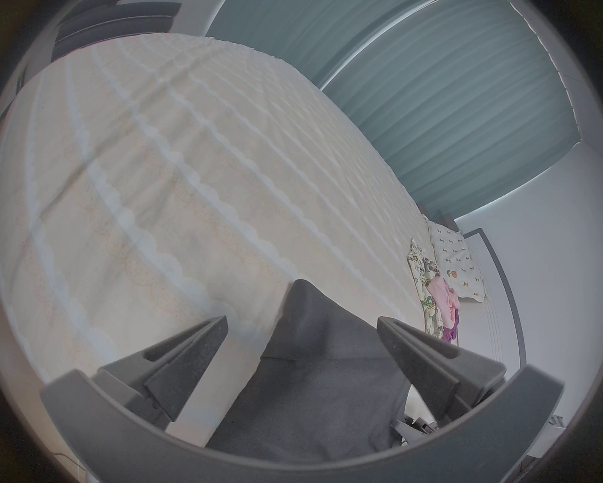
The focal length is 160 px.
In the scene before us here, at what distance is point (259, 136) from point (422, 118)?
1.503 meters

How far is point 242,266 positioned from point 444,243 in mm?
1378

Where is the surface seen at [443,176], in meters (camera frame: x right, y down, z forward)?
(1.316, -0.604, 1.137)

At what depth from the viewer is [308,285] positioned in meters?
0.169

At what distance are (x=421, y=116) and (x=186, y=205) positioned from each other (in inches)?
65.06

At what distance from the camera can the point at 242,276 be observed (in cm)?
14.1

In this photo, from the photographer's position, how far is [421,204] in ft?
4.640

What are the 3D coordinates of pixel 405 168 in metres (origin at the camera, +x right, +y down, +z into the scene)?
(0.959, -0.676, 1.261)

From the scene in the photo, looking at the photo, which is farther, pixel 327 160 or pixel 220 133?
pixel 327 160

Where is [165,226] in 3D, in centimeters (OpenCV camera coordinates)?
(-11.2, -1.2, 11.1)

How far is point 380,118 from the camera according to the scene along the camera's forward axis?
3.510ft

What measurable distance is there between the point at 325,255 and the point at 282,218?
0.078 metres

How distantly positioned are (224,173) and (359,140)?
2.738 feet

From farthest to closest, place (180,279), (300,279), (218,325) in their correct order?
(300,279)
(180,279)
(218,325)

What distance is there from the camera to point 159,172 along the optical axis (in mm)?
118

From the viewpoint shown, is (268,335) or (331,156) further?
(331,156)

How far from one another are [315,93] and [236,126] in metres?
0.803

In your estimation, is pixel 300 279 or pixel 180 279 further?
pixel 300 279

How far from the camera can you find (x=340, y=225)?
274mm

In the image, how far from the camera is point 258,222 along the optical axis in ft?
0.569

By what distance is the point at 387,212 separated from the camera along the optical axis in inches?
19.53

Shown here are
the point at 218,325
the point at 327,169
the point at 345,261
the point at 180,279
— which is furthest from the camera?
the point at 327,169

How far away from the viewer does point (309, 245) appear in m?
0.211
